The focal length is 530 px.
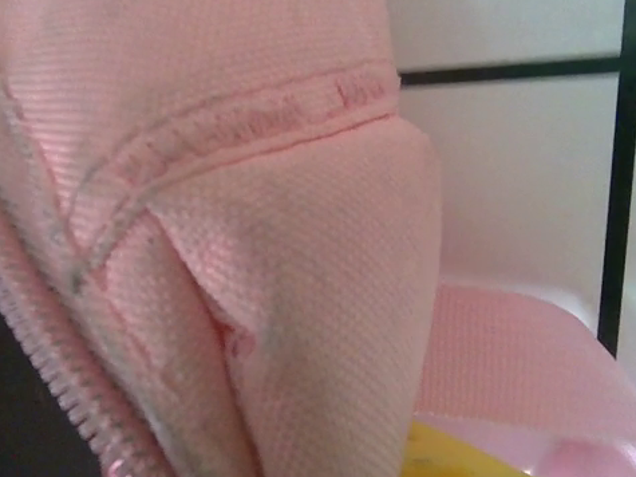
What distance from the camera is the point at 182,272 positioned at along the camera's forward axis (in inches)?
2.07

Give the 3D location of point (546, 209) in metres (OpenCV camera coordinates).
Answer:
(0.049, -0.006, 0.113)

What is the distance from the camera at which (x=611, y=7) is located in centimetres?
10.1

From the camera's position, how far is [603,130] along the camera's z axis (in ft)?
0.35

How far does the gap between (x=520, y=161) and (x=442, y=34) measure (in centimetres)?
3.3

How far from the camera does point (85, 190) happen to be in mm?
51

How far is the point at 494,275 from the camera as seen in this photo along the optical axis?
0.394ft

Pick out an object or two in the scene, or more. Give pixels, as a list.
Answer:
- zip (48, 346)
- loose pink strap (532, 387)

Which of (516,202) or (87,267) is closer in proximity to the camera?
(87,267)

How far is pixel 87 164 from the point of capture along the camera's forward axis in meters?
0.05

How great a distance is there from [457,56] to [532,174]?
30 millimetres

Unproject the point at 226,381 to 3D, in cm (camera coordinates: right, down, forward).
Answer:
(-0.9, 1.4, 5.3)

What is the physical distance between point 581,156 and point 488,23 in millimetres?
34

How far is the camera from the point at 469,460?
0.230ft

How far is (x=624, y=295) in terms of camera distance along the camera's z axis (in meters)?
0.11

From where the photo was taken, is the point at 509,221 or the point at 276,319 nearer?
the point at 276,319

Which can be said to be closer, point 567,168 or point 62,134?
point 62,134

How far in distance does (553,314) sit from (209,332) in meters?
0.09
